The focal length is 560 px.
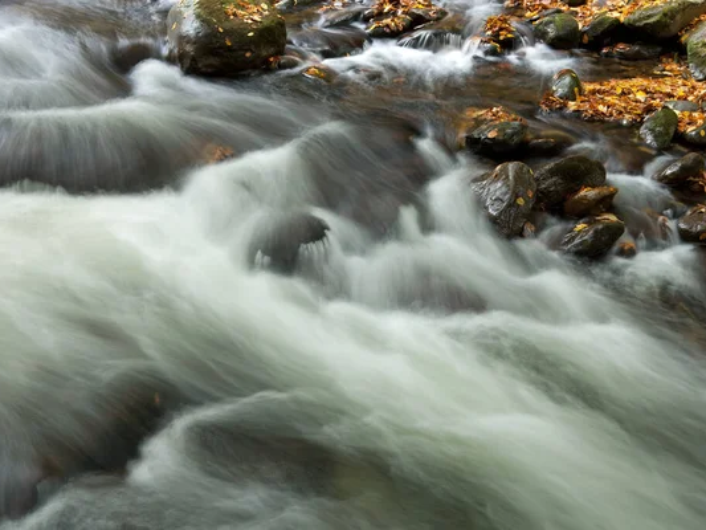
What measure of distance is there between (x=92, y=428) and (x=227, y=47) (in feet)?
20.8

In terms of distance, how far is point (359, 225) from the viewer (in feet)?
18.9

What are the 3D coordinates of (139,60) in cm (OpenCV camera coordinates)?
(-322, -310, 850)

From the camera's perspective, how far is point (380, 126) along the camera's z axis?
7376 mm

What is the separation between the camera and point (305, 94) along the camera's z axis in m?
8.14

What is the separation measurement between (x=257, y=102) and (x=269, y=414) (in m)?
5.21

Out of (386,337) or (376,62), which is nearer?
(386,337)

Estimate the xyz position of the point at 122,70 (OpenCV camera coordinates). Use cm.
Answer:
(-335, -282, 817)

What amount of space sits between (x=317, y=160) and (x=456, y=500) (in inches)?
170

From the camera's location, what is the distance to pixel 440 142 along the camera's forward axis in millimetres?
7207

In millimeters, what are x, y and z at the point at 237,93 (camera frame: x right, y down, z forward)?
(-1626, -2423, 7902)

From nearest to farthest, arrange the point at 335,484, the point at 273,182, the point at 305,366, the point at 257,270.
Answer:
the point at 335,484 < the point at 305,366 < the point at 257,270 < the point at 273,182

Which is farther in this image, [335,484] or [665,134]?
[665,134]

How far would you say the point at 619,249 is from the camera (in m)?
5.58

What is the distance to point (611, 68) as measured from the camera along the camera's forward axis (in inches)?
370

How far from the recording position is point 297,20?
11.1m

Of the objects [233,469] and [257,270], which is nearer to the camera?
[233,469]

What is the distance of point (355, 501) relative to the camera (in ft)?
10.00

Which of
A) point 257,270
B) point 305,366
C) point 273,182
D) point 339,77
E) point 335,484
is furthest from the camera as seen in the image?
point 339,77

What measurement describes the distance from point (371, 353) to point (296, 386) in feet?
2.33

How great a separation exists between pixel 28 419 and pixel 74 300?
1179 millimetres

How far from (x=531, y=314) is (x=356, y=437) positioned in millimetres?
2250

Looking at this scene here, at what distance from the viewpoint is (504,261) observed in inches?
220
